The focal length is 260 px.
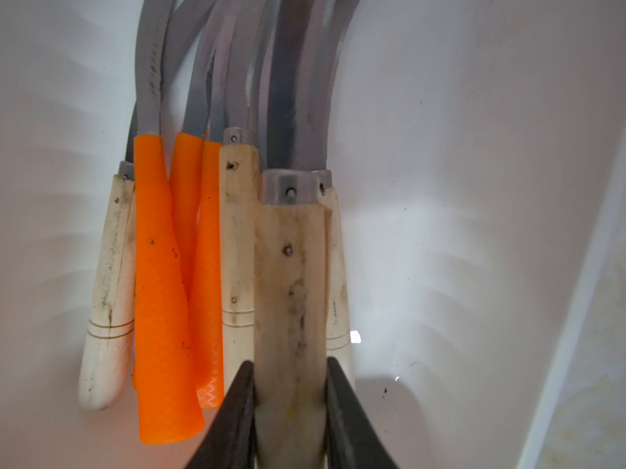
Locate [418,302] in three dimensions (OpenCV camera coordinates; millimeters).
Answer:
(64, 39, 170)

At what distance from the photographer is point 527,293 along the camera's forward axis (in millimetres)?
121

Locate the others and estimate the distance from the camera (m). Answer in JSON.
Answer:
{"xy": [160, 292], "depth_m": 0.129}

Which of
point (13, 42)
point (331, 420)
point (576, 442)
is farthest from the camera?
point (576, 442)

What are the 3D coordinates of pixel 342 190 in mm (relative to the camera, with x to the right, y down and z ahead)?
(17, -25, 160)

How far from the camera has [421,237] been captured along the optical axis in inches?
6.53

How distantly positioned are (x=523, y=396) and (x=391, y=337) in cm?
6.8

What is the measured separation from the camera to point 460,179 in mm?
156

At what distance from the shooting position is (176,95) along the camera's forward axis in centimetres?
14.6

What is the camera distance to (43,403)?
13.3 centimetres

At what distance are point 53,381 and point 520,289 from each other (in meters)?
0.24

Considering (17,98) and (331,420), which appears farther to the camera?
(17,98)

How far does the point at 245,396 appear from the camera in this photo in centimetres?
6.8

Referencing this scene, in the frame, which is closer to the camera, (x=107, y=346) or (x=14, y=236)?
(x=14, y=236)

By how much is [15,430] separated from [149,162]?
0.460 ft

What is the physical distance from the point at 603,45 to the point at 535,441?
14.3 centimetres

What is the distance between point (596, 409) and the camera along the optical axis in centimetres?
19.9

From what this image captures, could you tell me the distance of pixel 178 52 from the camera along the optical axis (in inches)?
5.51
